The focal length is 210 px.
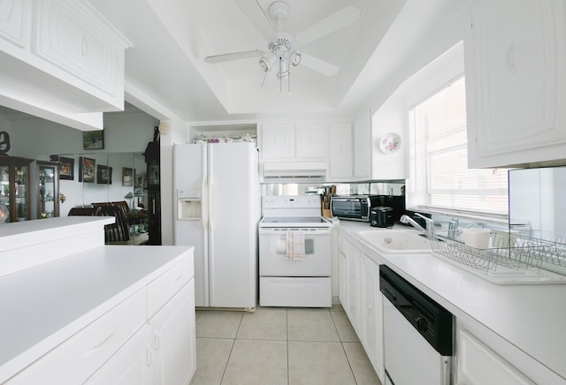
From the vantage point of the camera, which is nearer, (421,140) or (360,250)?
(360,250)

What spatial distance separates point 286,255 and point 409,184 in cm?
148

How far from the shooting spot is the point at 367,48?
5.10 feet

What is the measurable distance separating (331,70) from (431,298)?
1.55m

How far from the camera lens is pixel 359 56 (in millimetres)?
1727

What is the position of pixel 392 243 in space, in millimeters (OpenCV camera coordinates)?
(991, 461, 1867)

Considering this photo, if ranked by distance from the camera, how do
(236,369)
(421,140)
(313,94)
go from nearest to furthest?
(236,369), (421,140), (313,94)

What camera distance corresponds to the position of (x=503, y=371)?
1.86ft

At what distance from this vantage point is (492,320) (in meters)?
0.62

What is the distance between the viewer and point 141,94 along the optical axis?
1.97 meters

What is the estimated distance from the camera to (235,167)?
2.21m

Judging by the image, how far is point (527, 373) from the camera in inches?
19.7

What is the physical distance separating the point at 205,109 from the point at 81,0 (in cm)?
141

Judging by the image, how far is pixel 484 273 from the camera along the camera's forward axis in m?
0.91

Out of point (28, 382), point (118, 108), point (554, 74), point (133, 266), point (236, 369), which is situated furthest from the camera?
point (236, 369)

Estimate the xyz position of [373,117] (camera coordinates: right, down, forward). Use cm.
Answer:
(94, -78, 214)

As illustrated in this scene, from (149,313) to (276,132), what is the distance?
2.30 m

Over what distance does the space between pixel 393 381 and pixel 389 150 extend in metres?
1.85

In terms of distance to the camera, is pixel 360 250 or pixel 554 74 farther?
pixel 360 250

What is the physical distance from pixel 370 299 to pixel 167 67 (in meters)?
2.29

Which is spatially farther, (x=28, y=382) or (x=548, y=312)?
(x=548, y=312)

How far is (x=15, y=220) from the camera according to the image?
1697 millimetres

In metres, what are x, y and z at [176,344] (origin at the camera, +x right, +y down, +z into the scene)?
(-0.60, 0.86, 1.16)
